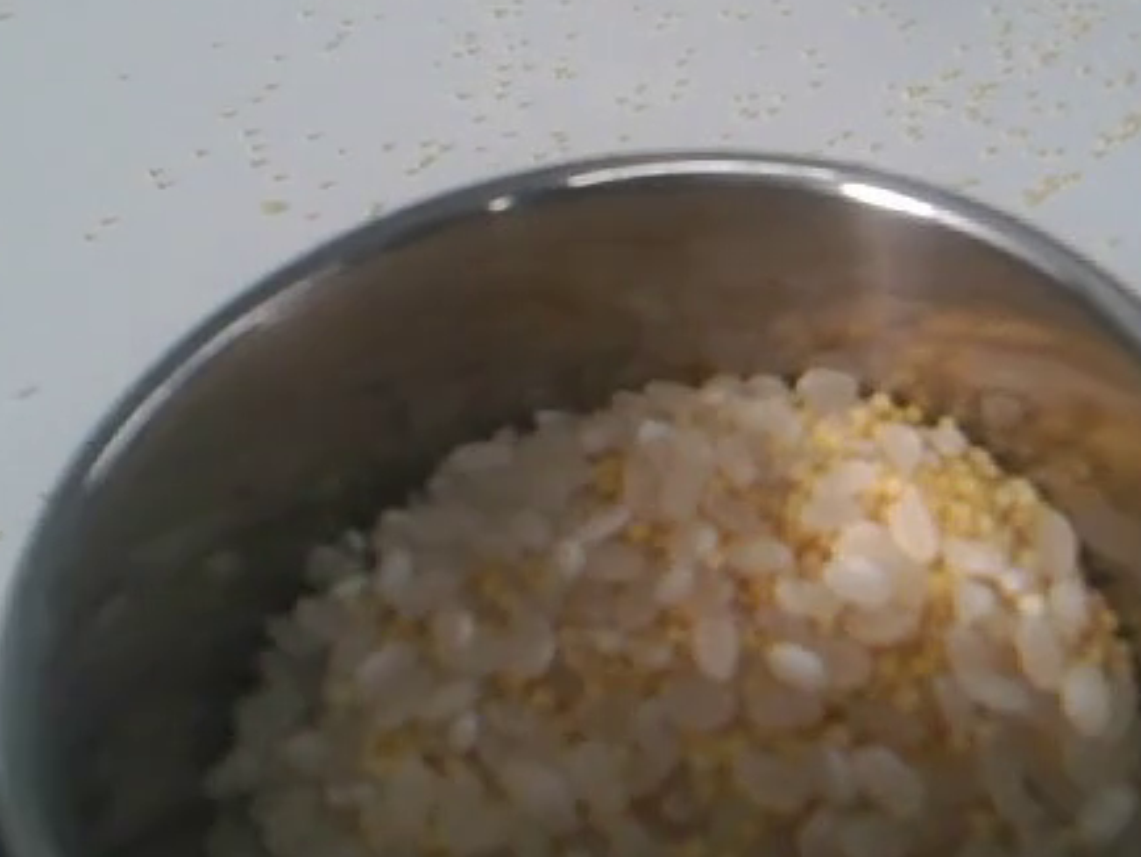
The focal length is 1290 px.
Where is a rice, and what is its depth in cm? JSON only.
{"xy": [719, 703], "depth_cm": 9.1}
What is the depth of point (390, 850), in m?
0.09
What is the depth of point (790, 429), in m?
0.11
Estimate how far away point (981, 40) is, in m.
0.24
